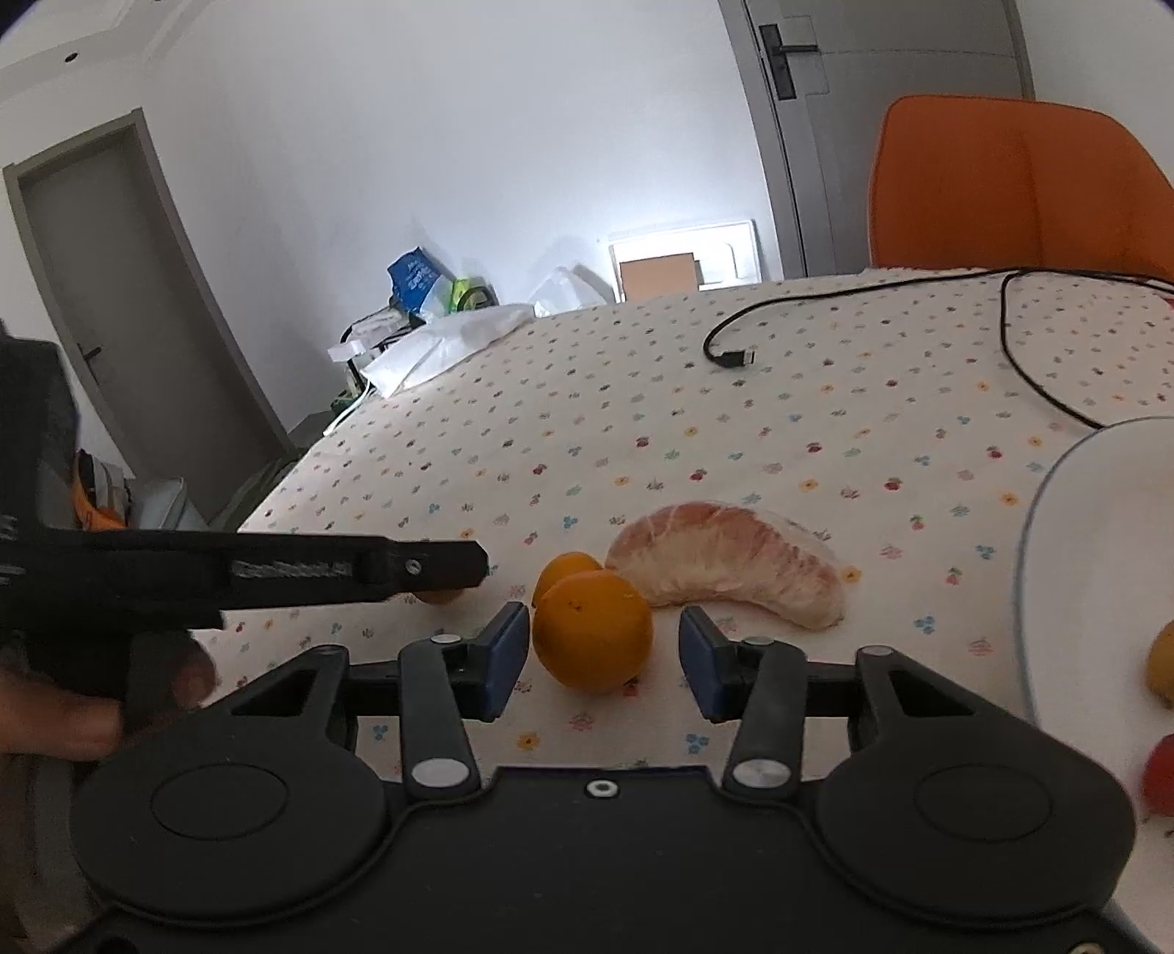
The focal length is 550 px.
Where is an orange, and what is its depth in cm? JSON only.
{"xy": [593, 630], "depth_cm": 15.5}
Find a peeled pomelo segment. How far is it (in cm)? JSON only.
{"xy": [726, 561], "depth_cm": 18.2}
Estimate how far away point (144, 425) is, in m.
1.794
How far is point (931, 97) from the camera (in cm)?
44.0
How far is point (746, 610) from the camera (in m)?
0.181
